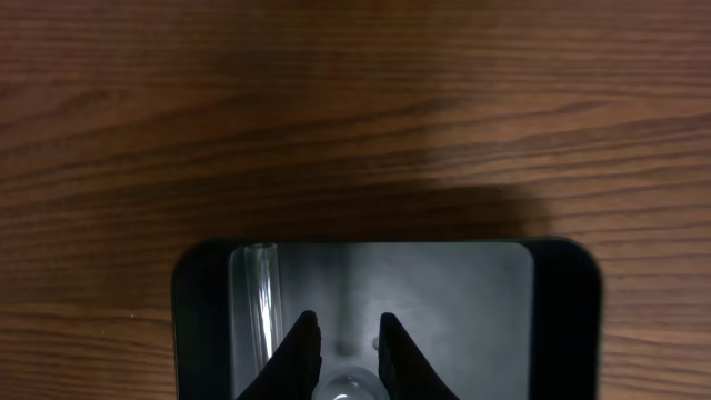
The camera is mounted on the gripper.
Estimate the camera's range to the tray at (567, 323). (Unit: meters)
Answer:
Approximately 0.170 meters.
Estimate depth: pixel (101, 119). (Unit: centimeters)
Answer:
Approximately 19.8 centimeters.
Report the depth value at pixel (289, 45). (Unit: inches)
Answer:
Approximately 7.6 inches.
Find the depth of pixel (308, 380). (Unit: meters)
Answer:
Approximately 0.077 meters.
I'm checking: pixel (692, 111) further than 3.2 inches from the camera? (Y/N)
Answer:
Y.
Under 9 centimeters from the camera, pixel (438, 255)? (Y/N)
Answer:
N.
